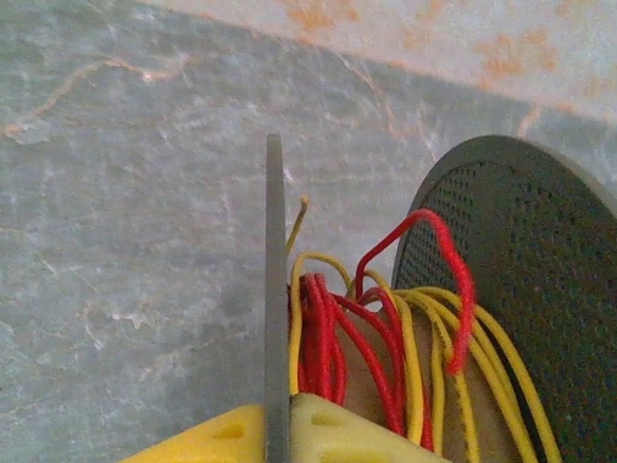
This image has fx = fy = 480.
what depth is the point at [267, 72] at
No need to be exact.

I'd estimate 0.34m.

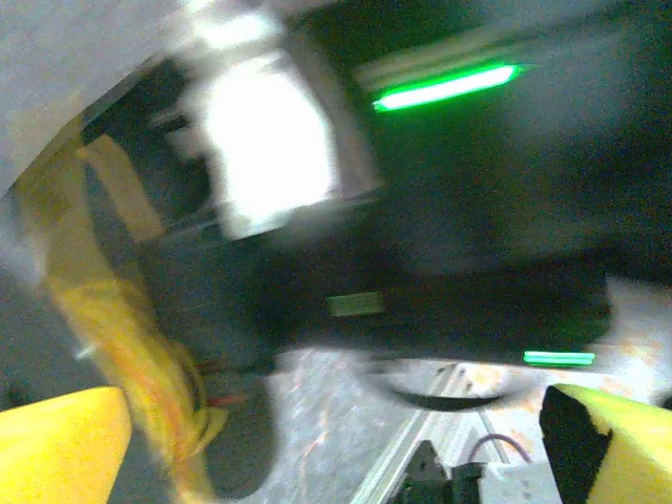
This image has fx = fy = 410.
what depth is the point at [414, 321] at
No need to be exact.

I'd estimate 0.12m.

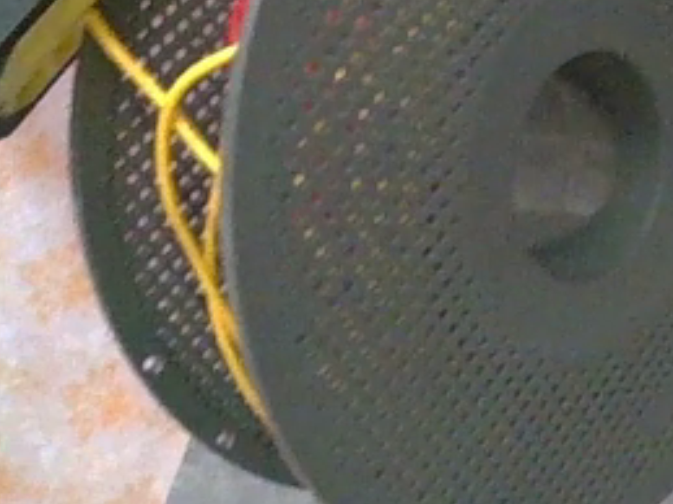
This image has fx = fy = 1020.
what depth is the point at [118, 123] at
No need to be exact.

I'd estimate 0.23m.

